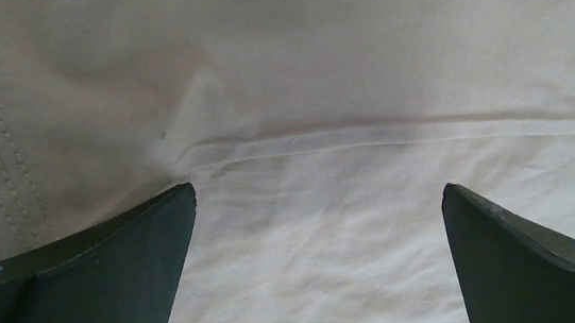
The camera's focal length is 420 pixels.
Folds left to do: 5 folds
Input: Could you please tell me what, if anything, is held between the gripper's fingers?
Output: Nothing is held
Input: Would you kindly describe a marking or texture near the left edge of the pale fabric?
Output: Two lines of stitching
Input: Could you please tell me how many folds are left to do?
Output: There are 5 folds left to do.
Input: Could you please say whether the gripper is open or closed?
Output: It is open
